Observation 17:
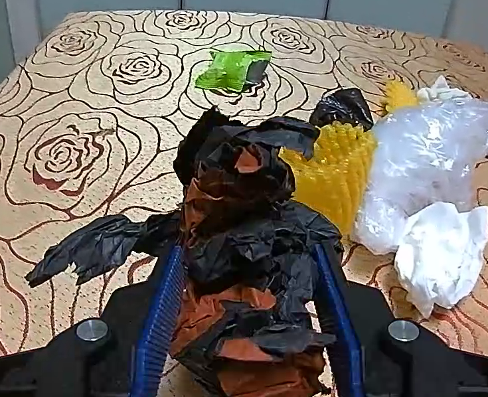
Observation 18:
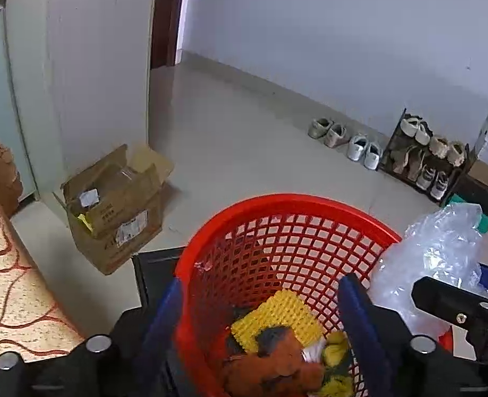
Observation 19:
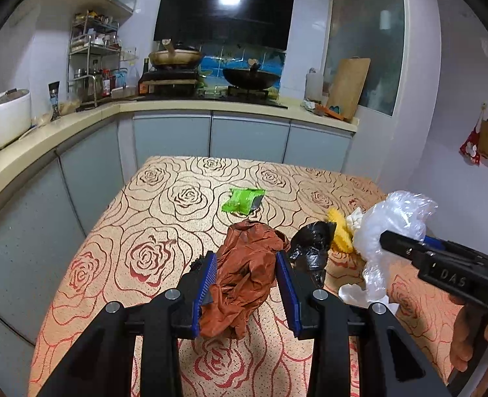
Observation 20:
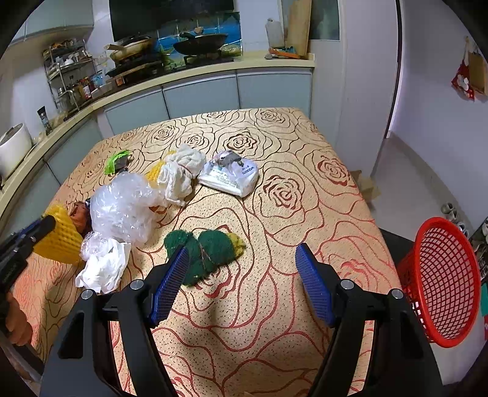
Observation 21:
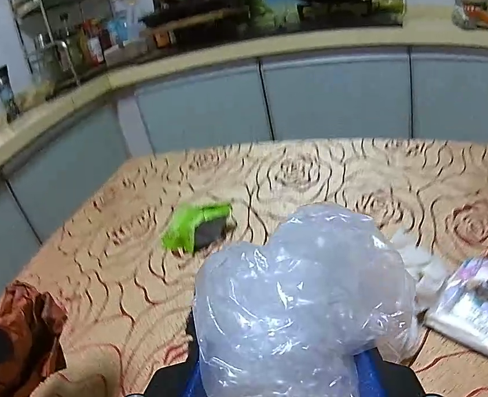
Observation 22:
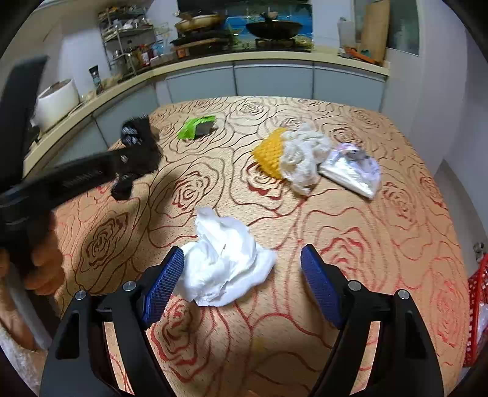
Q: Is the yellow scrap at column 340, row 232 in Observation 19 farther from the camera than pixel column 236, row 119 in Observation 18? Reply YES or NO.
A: NO
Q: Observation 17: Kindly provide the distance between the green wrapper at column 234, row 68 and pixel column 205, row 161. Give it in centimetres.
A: ~25.6 cm
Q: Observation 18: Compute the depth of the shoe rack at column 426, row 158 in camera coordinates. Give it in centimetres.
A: ~139.0 cm
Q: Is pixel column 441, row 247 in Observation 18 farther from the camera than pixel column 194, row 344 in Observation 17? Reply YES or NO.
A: YES
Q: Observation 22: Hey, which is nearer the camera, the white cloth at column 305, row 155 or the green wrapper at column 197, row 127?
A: the white cloth
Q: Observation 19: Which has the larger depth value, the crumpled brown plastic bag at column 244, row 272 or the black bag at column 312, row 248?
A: the black bag
